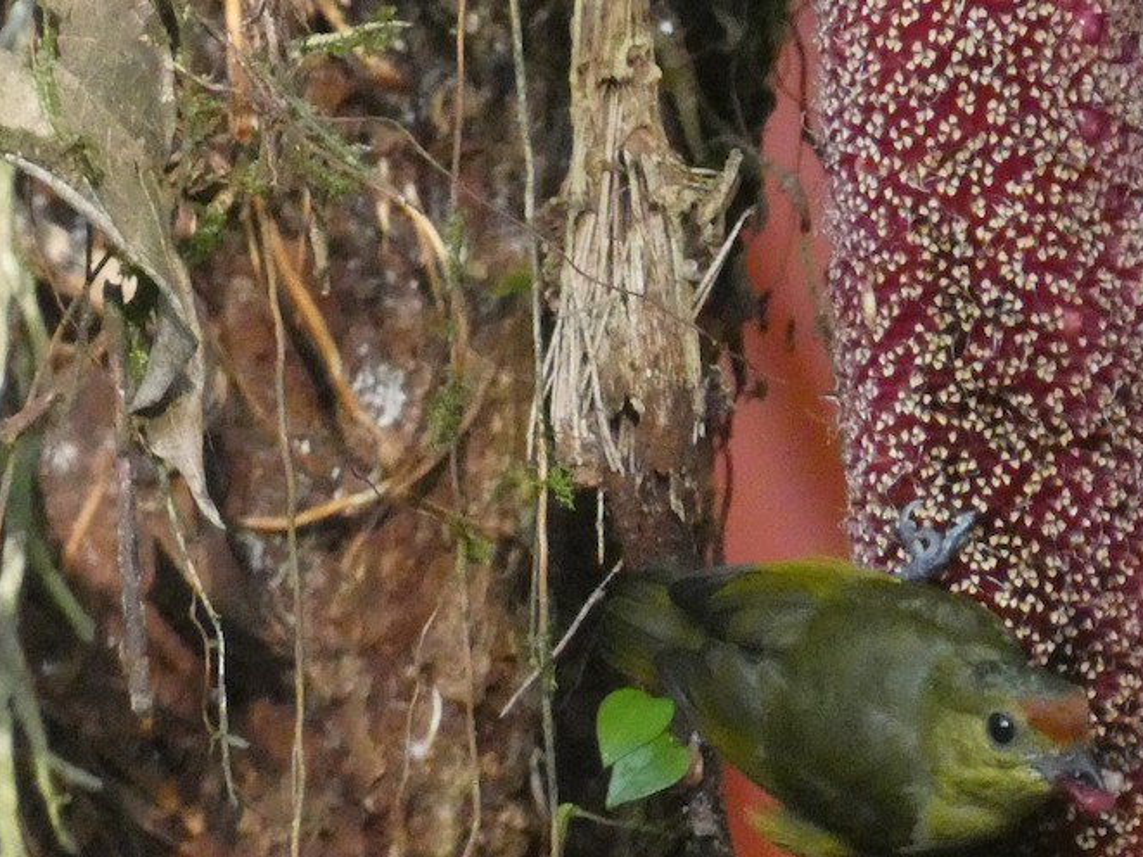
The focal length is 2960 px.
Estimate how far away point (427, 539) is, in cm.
50.3
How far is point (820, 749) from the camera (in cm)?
49.8
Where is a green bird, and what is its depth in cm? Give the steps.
Location: (863, 714)
Endpoints: (621, 584), (1107, 809)
Size in pixels = √((1107 - 621)² + (809 - 584)²) = 536 px
Real size ≈ 8.8 cm
Distance = focal length · real size / size in pixels = 2960 · 8.8 / 536 = 48.6 cm
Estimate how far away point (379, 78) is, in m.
0.496
